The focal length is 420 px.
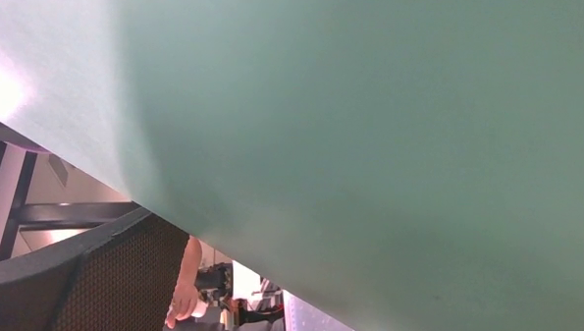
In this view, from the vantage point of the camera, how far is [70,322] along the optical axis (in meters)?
0.09

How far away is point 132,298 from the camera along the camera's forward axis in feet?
0.36

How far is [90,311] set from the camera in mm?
94

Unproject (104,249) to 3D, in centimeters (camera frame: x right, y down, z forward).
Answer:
(-4.0, 1.8, 9.7)

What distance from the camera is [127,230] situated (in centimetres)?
10.9

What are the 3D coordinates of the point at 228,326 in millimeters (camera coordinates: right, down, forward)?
(-179, 461, 1264)

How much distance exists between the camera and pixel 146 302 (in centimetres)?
11.9

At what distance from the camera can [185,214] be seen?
123 mm

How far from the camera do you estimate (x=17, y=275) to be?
7.8 centimetres

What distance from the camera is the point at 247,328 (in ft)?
4.14

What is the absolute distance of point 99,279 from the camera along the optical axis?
0.315 feet

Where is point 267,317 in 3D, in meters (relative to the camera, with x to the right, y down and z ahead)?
(-0.069, 0.453, 1.300)
